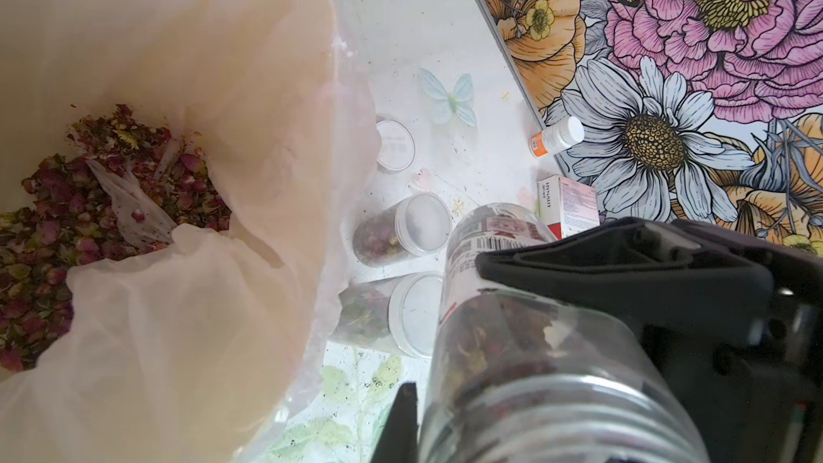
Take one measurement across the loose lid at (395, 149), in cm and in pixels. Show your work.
Real span ≈ 6.4 cm
Edges: (395, 121), (396, 172)
Span in pixels = √((396 − 395)² + (172 − 121)²) = 51 px
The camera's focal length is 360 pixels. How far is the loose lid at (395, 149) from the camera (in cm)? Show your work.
Depth = focal length × real span ÷ span in pixels = 360 × 6.4 ÷ 51 = 45.2 cm
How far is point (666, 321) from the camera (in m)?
0.108
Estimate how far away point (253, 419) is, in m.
0.109
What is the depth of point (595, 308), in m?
0.110
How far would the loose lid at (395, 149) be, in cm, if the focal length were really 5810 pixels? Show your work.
Depth = focal length × real span ÷ span in pixels = 5810 × 6.4 ÷ 51 = 729.1 cm
